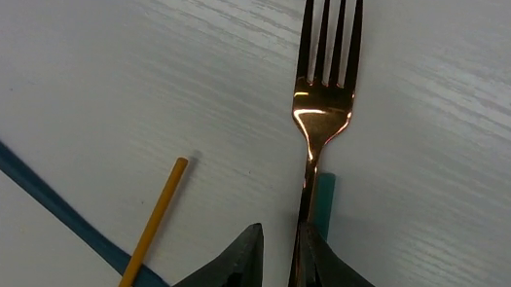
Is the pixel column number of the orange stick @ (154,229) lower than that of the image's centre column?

yes

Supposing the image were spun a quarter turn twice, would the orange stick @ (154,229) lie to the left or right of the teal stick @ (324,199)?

right

